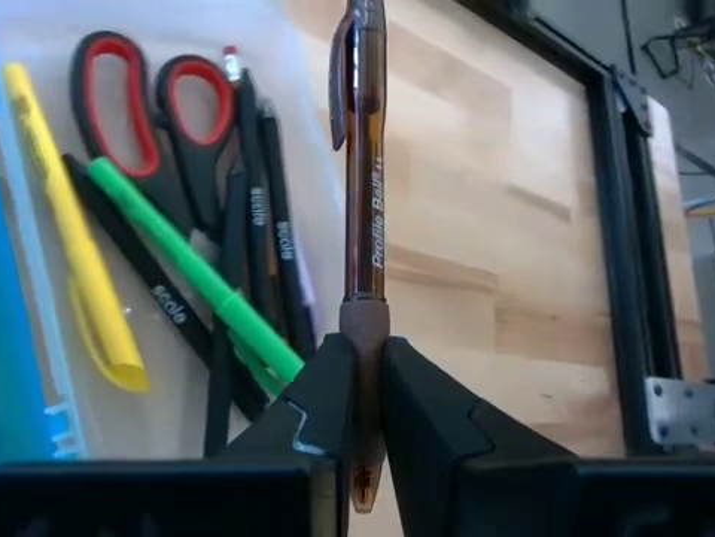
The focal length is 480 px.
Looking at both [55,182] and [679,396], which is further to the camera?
[679,396]

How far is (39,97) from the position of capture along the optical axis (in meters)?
0.184

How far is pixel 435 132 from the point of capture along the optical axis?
34.1cm

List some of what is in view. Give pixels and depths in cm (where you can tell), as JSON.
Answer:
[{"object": "clear tray", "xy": [64, 331]}, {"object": "brown pen", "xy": [361, 166], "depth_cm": 10.6}]

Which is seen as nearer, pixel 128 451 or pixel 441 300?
pixel 128 451

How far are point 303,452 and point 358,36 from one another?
0.301ft

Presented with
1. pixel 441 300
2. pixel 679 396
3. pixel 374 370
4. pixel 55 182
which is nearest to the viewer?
pixel 374 370

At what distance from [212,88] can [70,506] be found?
0.230 m

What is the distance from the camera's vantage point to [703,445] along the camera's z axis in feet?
1.363

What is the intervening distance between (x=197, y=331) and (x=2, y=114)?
10.5cm

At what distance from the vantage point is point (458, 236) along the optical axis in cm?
33.2

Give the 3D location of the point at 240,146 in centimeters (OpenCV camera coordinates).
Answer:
(-5.6, -5.8, 22.7)

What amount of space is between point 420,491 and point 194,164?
0.181m

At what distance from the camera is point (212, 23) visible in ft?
0.781

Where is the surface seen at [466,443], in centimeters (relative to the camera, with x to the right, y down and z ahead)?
(1.4, 2.2, 6.2)

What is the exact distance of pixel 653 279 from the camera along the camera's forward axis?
44.7 centimetres

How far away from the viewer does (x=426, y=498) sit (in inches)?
2.63

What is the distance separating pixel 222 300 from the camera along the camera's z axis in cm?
18.9
